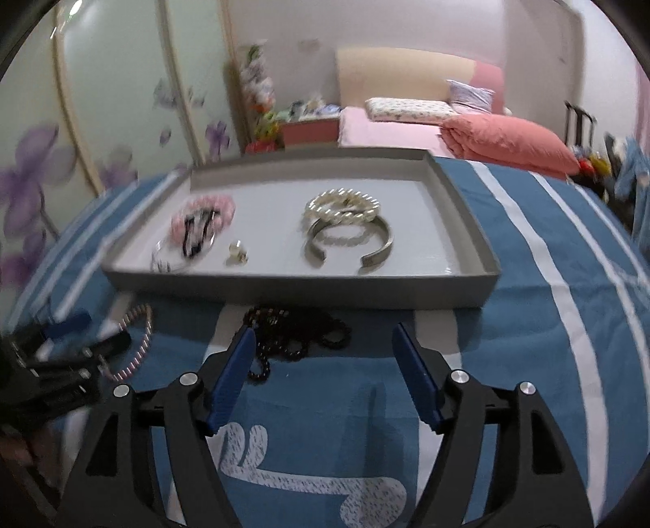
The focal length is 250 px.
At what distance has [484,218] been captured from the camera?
0.712ft

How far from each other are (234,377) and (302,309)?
76mm

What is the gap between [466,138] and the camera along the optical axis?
909 mm

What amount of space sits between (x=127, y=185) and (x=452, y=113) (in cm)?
185.8

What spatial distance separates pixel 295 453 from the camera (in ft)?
0.326

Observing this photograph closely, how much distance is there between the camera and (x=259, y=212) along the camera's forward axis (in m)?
0.249

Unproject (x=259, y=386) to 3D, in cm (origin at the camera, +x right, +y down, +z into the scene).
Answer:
(-3.7, 7.0, 12.7)

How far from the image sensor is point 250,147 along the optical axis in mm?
1847

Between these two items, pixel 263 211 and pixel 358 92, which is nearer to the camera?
pixel 263 211

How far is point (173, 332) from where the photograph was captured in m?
0.155

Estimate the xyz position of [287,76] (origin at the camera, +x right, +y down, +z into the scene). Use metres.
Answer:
(-0.319, -1.585, 1.678)

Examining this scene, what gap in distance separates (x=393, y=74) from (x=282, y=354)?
2.174 metres

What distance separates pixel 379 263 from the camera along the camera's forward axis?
18.4cm

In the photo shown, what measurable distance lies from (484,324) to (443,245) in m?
0.077

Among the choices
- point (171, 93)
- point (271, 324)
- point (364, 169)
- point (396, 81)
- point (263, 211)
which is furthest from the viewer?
point (396, 81)

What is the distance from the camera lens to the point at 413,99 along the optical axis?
164.9cm

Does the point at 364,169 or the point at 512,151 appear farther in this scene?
the point at 512,151

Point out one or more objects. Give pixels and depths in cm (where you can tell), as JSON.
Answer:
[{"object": "pearl bracelet", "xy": [140, 345]}, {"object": "tray", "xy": [284, 288], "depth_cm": 14.5}, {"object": "dark beads", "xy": [293, 337], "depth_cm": 14.6}]
